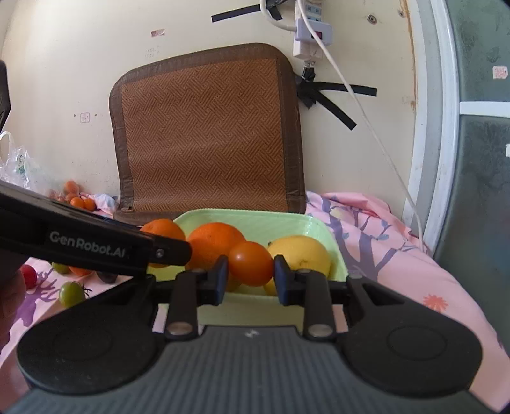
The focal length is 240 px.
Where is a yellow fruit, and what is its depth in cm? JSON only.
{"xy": [302, 252], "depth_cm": 18.1}
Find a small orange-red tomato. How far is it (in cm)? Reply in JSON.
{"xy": [250, 263], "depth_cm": 13.1}
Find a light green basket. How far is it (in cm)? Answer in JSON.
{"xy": [247, 308], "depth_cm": 14.5}
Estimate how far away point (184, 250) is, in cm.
14.4
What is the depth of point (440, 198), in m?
0.34
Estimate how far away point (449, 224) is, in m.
0.32
